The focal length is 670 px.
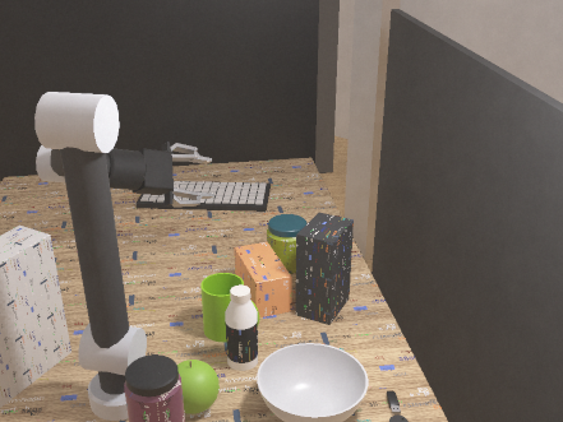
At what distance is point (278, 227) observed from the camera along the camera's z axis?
1.253 m

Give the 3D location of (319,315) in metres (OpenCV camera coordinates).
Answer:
(0.065, 0.177, 1.140)

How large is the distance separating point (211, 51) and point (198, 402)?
3.215ft

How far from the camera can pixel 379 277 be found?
195.0 cm

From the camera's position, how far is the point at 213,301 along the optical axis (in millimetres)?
1063

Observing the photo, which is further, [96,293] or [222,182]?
[222,182]

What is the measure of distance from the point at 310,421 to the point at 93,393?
0.310 m

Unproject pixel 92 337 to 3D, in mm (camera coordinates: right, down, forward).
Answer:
(-258, 172, 905)

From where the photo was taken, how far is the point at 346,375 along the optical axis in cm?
98.0

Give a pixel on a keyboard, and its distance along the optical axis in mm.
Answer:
[222, 200], 1536 mm

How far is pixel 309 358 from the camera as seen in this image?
3.294 feet

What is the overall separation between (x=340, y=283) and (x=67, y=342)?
45.8 cm

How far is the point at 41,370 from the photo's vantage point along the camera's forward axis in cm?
101.6

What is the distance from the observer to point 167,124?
1708mm

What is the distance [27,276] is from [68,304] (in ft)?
0.839

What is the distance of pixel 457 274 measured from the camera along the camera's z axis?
4.535 ft

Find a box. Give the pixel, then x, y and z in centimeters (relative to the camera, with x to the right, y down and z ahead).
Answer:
[3,315], at (-38.9, 14.6, 92.3)

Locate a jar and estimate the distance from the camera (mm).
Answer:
(156,413), 799 mm
